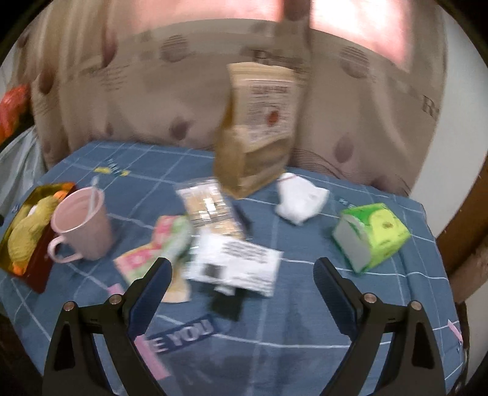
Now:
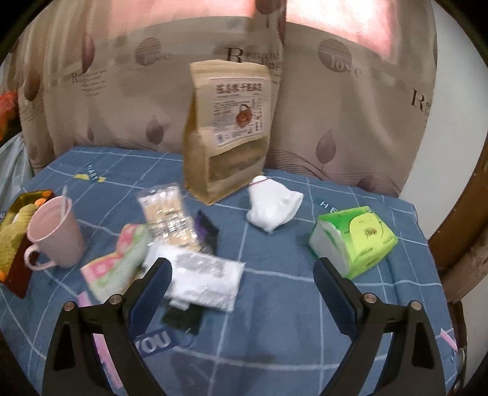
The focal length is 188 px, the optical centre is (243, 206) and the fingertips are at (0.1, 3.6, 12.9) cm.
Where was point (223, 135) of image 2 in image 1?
[255, 133]
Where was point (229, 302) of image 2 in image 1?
[269, 288]
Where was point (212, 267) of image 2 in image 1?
[254, 254]
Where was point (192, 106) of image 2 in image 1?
[229, 105]
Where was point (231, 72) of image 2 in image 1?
[264, 74]
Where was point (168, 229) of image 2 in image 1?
[210, 219]
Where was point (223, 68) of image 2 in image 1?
[257, 71]
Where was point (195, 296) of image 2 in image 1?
[240, 281]
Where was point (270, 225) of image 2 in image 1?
[299, 218]
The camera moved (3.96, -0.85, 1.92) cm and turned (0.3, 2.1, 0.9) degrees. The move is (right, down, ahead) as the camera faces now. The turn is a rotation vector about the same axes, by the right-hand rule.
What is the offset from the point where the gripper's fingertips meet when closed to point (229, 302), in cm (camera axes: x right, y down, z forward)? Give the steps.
Same point in image 1: (269, 288)
Lens distortion: too large to triangulate
Estimated depth ≈ 18.6 cm
Right of the camera ≈ -1.5 cm
Down from the camera ≈ 10.5 cm
From the fingertips = (right, down, depth) − fingertips = (-1.5, 10.5, 18.6) − (0.1, 3.6, 12.9) = (-1.6, 6.9, 5.7) cm
Would closing now pinch that exact spot? no
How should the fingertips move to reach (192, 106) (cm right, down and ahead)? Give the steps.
Same point in image 1: (229, 105)
Lens distortion: too large to triangulate
Estimated depth ≈ 22.7 cm
Right of the camera ≈ -7.0 cm
Down from the camera ≈ -13.8 cm
From the fingertips = (right, down, depth) − fingertips = (-7.0, -13.8, 22.7) − (0.1, 3.6, 12.9) = (-7.1, -17.4, 9.8) cm
Would closing now pinch that exact spot? no
